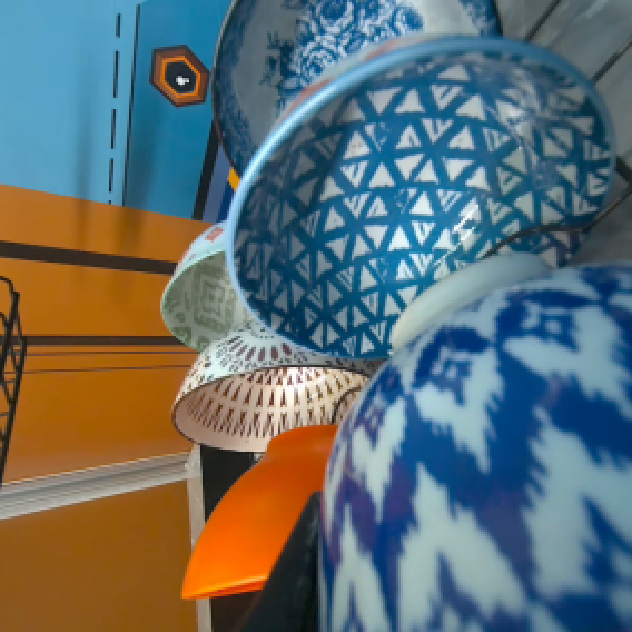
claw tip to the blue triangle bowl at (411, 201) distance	10.9 centimetres
